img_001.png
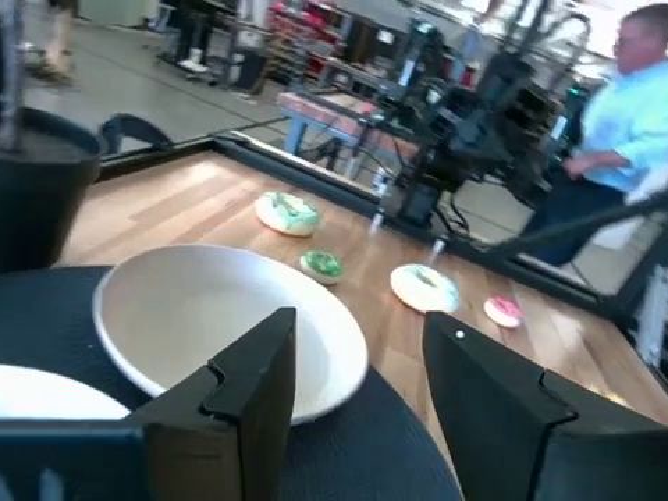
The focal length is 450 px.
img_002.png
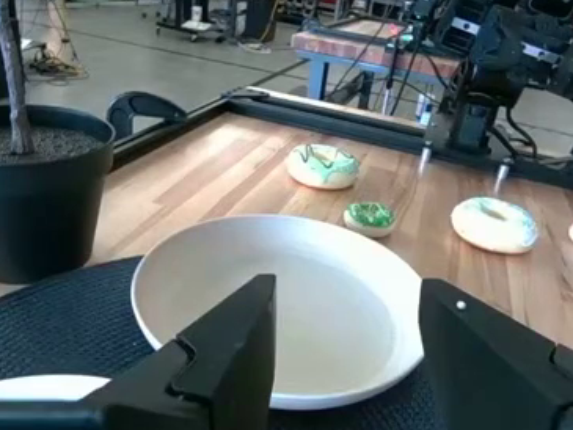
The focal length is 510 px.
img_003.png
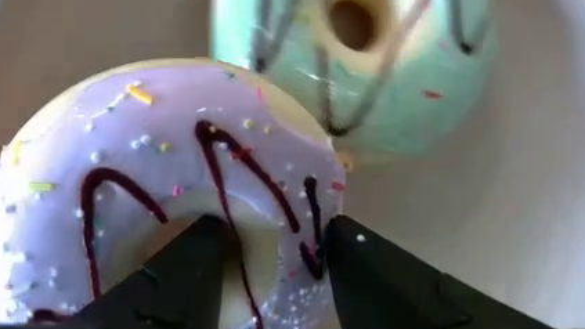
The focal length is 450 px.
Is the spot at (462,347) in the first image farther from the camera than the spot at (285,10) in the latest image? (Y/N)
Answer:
N
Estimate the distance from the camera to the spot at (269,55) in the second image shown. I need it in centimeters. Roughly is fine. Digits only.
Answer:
469
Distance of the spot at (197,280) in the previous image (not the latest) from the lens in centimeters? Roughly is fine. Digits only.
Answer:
37
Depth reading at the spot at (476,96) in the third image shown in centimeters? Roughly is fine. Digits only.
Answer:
14
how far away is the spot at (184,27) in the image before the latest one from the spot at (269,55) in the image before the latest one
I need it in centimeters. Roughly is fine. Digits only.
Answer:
86
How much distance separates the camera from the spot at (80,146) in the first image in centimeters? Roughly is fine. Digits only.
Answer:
37
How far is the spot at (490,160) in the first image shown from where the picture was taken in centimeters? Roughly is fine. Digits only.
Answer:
55
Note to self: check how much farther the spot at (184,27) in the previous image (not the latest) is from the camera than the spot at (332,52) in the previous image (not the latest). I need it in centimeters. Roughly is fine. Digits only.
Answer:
304
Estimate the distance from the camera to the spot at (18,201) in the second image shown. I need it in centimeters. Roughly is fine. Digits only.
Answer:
32
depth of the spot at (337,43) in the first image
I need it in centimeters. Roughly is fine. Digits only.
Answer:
425
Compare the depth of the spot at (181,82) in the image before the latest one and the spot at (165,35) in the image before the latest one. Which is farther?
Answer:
spot at (165,35) in the image before the latest one
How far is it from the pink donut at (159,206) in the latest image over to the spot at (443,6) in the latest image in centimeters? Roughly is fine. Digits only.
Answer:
10
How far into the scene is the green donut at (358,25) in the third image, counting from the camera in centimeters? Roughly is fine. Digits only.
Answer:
13
